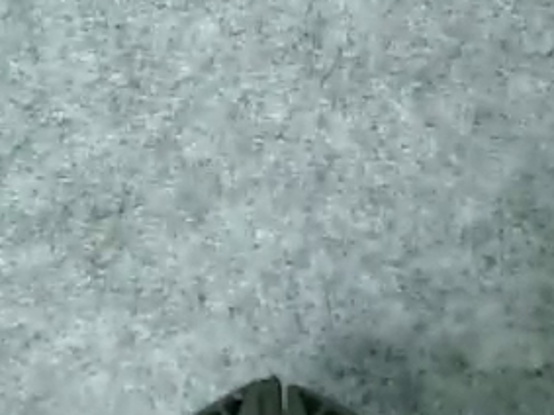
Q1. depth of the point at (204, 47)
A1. It's 0.181 m away.

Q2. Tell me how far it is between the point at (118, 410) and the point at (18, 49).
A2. About 0.076 m.

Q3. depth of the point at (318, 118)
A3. The depth is 0.174 m.

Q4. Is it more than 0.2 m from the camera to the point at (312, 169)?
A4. no

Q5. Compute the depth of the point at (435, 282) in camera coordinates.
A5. Looks like 0.161 m.

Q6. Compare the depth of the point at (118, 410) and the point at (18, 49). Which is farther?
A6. I'd go with the point at (18, 49).

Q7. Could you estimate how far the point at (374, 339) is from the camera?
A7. The point at (374, 339) sits about 0.159 m away.

